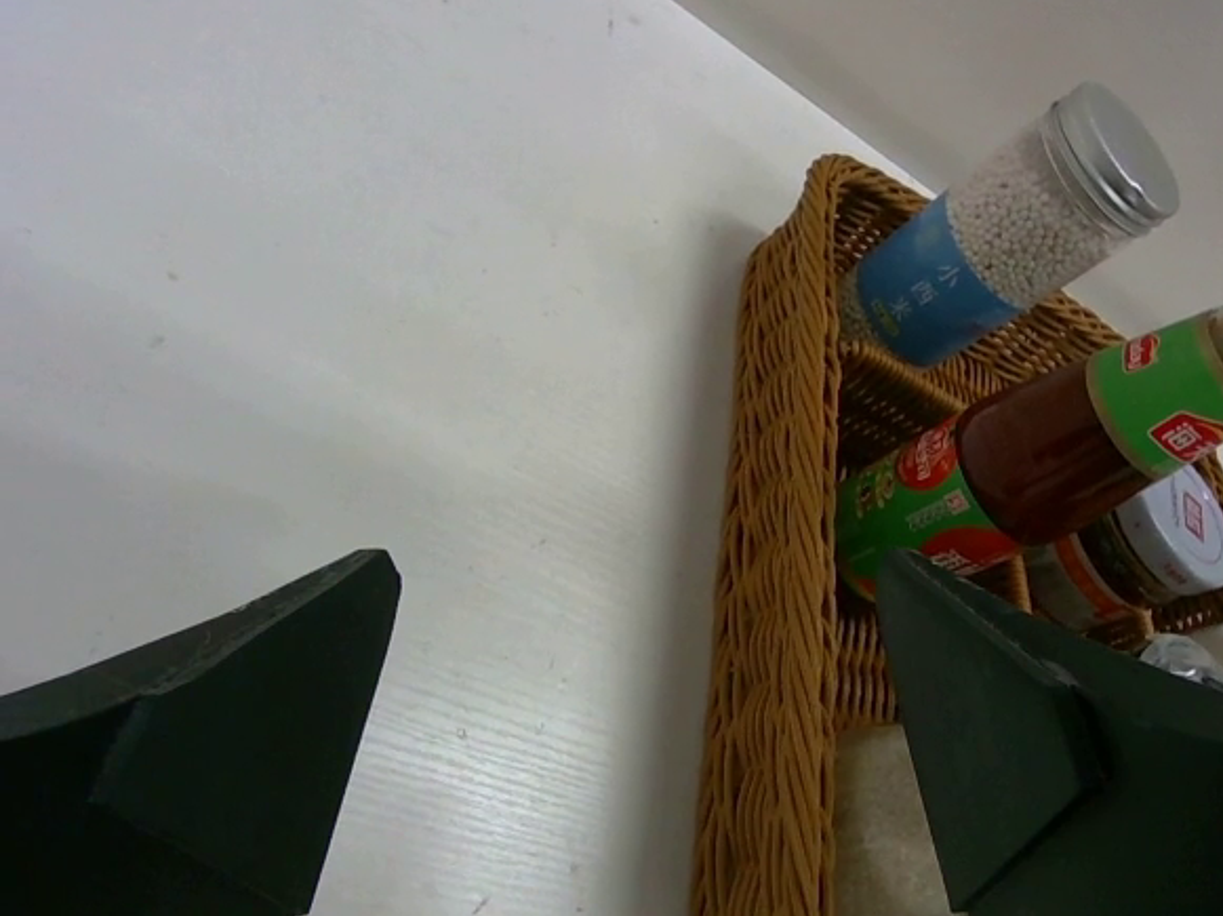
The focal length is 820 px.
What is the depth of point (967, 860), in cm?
10.7
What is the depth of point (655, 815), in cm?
25.7
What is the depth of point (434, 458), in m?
0.270
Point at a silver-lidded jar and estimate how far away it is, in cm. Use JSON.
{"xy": [1083, 182], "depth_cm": 28.1}
